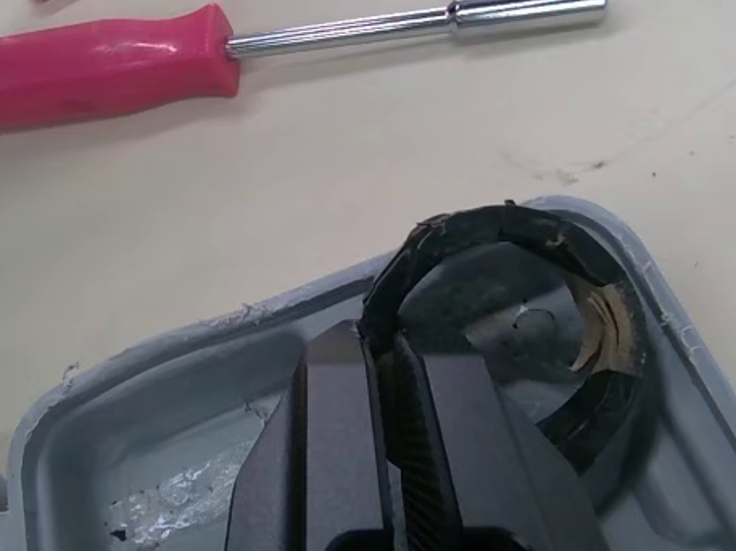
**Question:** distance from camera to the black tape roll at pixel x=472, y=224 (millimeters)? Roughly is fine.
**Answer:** 99mm

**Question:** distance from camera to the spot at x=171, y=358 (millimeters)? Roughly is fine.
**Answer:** 121mm

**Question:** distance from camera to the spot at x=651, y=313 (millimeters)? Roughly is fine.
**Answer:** 111mm

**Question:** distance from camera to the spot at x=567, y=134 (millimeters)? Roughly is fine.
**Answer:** 154mm

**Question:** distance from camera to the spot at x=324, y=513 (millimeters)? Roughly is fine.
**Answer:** 61mm

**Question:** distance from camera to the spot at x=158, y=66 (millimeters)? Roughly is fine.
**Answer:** 162mm

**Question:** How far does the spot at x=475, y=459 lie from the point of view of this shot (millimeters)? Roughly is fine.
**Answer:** 66mm

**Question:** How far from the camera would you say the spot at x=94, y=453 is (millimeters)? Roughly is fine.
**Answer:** 127mm

